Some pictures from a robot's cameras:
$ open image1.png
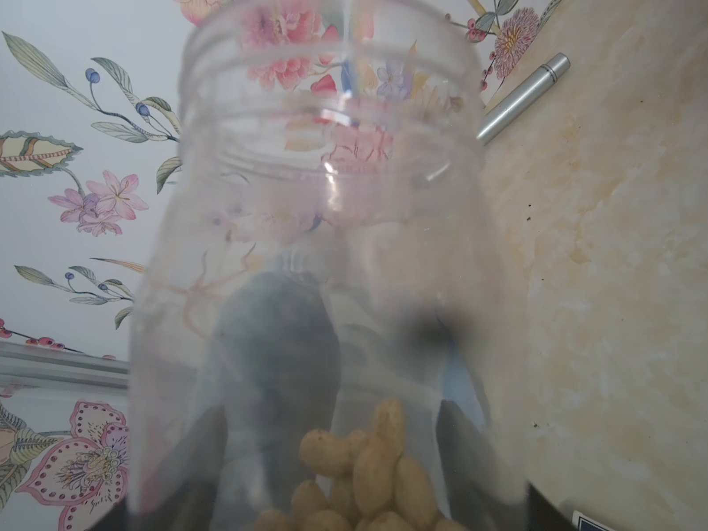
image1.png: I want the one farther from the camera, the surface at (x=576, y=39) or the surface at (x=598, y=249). the surface at (x=576, y=39)
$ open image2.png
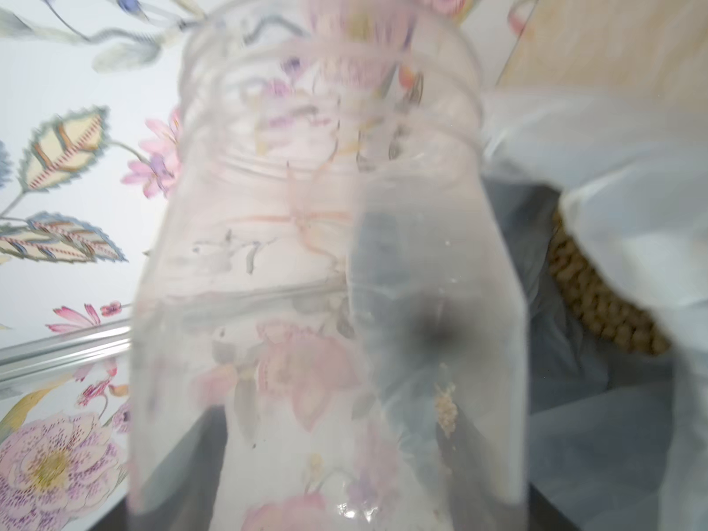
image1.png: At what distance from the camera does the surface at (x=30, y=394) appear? approx. 38.2 centimeters
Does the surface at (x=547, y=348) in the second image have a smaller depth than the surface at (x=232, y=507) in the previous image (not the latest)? no
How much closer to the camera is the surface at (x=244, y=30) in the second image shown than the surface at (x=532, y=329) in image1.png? 10.3 centimeters
